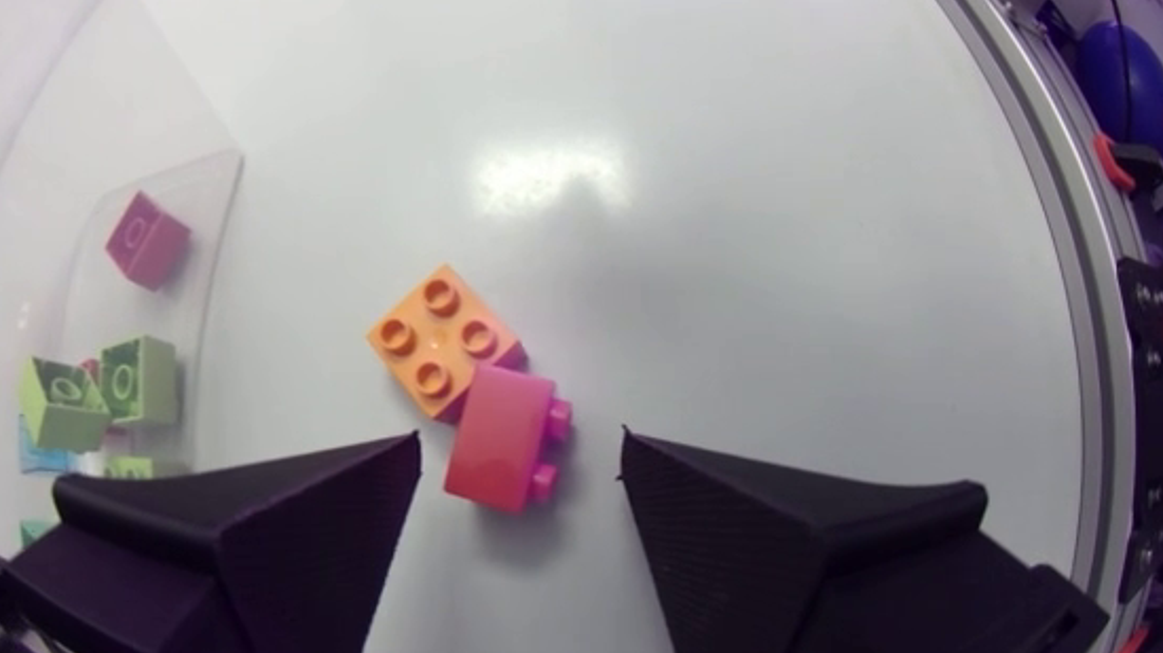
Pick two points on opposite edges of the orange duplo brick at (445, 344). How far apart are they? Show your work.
True size ≈ 3.1 cm
Opposite edges: (401, 383), (487, 308)
Apparent size = √((487 - 401)² + (383 - 308)²) = 114 px
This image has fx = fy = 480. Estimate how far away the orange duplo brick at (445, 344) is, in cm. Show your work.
Depth = focal length · true size / apparent size = 480 · 3.1 / 114 = 13.1 cm
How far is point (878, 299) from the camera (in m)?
0.132
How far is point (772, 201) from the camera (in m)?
0.146
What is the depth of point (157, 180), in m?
0.129
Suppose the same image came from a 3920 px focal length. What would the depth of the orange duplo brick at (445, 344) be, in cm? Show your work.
Depth = focal length · true size / apparent size = 3920 · 3.1 / 114 = 106.6 cm
